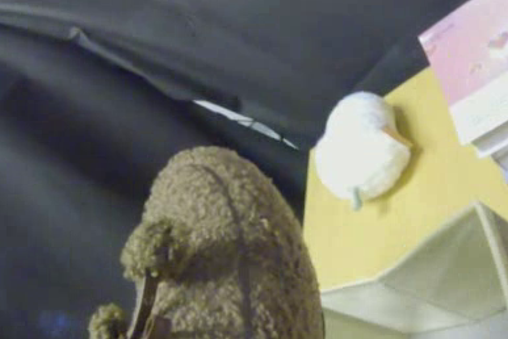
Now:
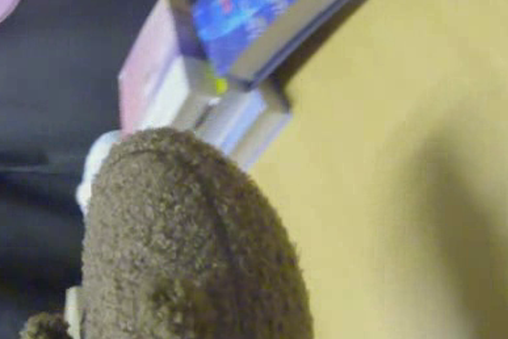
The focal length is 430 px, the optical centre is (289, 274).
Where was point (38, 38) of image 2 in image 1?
out of view
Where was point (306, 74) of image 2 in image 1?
out of view
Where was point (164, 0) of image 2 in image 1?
out of view
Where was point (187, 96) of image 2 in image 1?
out of view
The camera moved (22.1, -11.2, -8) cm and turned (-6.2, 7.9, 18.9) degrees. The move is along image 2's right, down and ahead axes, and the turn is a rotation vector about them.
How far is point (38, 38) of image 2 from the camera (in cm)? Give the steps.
Match in image 1: out of view, so can't triangulate
Depth ≈ 56.8 cm
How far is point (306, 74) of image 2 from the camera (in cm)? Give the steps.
Match in image 1: out of view, so can't triangulate
Depth ≈ 34.0 cm
